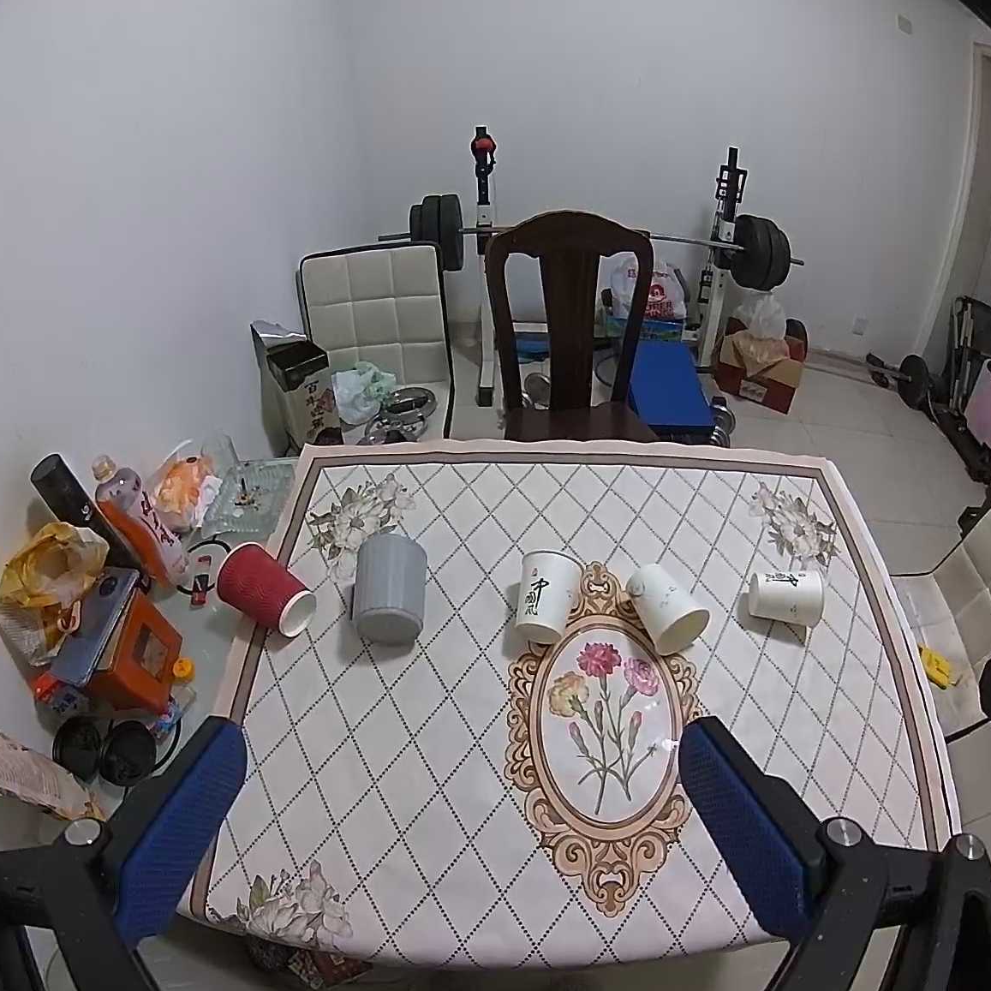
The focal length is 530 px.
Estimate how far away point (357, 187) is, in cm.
167.1
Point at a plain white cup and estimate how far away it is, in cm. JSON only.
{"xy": [671, 617], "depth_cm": 51.9}
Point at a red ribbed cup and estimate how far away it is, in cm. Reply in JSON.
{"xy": [258, 585], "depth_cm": 58.1}
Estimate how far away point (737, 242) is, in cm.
159.4
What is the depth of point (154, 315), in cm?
72.6
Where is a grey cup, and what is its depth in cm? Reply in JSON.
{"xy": [386, 600], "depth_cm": 54.7}
